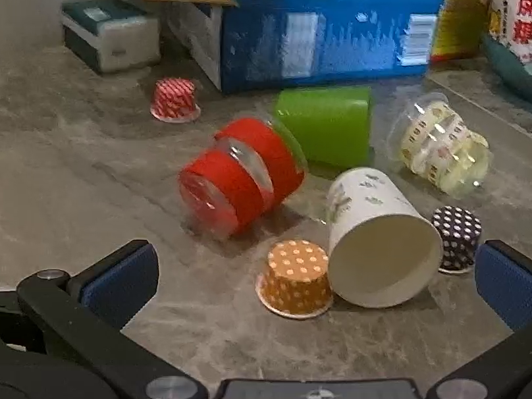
Suppose a bug flipped the camera feed horizontally. Would the orange dotted cup at (291, 284) then show up to the right or left of the white paper cup at (386, 251)? Answer: right
Sweeping your gaze down the frame from its upper edge, which would you notice first, the white paper cup at (386, 251) or the green cup at (328, 120)? Answer: the green cup
In the camera image, which way should you not move to go from the white paper cup at (386, 251) toward the orange dotted cup at (291, 284), left or right? Answer: right
